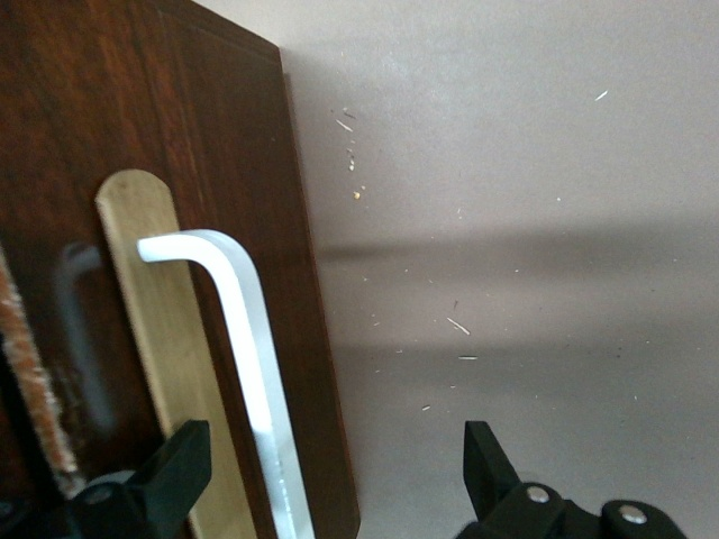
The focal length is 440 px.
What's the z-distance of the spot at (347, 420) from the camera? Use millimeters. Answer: 317 millimeters
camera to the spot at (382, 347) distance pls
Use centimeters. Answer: 29.4 centimeters
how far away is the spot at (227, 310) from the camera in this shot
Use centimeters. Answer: 13.2 centimeters
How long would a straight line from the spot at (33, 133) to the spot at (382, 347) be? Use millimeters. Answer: 227 millimeters
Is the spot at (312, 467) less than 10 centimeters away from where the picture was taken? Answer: No
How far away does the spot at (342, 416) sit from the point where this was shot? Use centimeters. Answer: 31.4 centimeters
